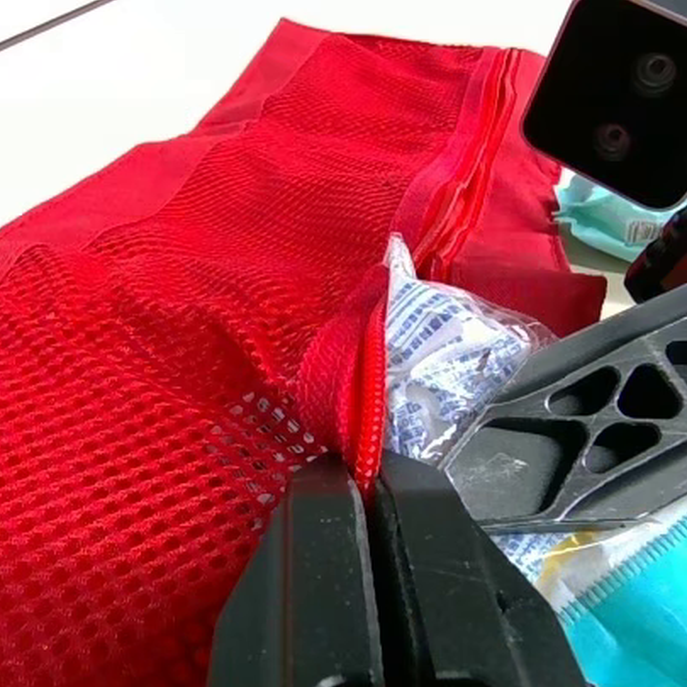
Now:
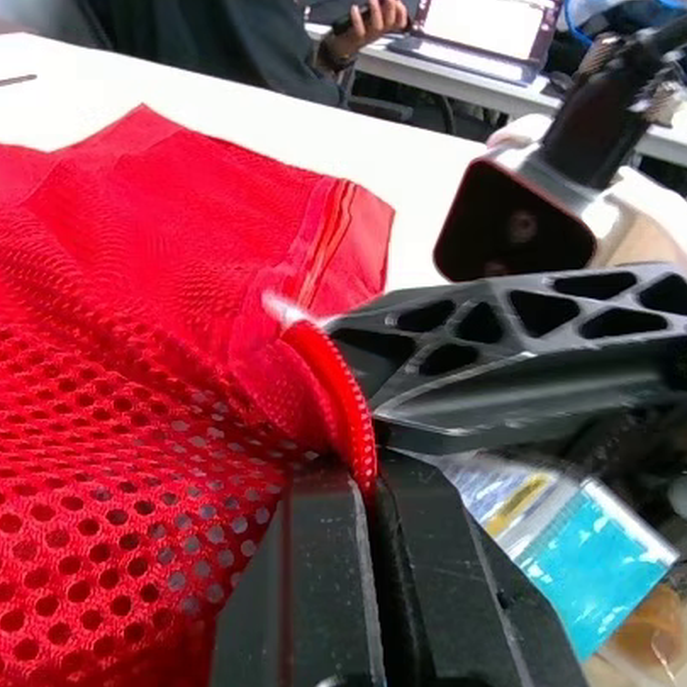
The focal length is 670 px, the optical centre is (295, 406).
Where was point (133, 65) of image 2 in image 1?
out of view
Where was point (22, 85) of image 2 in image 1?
out of view
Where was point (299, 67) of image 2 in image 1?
out of view
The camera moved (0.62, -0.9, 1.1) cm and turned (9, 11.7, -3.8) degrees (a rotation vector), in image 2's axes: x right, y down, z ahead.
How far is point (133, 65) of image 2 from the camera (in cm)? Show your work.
In image 1: out of view, so can't triangulate
Depth by eye ≈ 60.2 cm
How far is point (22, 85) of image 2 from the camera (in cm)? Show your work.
In image 1: out of view, so can't triangulate
Depth by eye ≈ 49.2 cm
